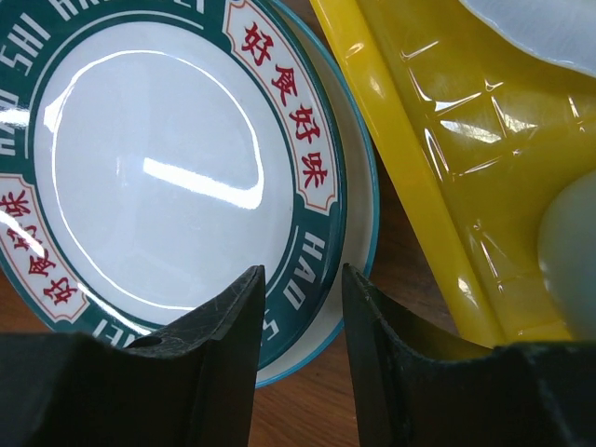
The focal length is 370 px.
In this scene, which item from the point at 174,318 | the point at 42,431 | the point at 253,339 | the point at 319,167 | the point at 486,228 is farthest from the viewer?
the point at 174,318

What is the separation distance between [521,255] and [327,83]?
11.7 cm

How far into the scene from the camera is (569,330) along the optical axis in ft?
0.414

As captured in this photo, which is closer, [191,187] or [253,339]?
[253,339]

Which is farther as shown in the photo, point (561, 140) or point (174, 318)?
point (174, 318)

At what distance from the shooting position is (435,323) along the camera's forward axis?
0.188 m

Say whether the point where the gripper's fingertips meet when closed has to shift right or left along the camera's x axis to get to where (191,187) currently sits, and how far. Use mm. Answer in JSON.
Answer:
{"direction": "left", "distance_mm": 55}

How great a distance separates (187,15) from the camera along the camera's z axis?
0.148 m

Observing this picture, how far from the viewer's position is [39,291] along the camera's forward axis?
0.659ft

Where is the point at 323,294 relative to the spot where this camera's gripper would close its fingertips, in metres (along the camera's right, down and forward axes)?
(0.009, 0.009, 0.002)

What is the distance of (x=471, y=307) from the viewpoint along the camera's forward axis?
0.118 m

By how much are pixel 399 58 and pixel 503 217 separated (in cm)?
8.5

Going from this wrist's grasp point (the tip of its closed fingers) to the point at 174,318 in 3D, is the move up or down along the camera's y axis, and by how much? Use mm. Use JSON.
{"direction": "down", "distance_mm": 29}

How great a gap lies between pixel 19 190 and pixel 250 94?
0.470 feet

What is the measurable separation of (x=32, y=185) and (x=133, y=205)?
0.198ft

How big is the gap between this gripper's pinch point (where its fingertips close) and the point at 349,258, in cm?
2.1

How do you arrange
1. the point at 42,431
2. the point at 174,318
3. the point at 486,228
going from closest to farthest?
the point at 42,431 < the point at 486,228 < the point at 174,318

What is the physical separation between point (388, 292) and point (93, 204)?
0.165m

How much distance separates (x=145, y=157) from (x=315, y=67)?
3.97 inches

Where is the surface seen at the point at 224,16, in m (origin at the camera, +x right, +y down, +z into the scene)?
(-0.031, -0.083, 0.141)

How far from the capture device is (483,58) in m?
0.151

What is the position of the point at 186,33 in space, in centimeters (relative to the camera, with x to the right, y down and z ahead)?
(-5.0, -8.3, 15.3)

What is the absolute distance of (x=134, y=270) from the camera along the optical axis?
0.201 metres

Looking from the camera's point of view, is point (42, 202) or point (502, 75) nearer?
point (502, 75)

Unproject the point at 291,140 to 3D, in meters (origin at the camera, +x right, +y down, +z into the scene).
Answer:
(-0.006, -0.037, 0.150)

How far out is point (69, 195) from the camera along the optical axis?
19.9 cm

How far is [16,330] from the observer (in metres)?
0.271
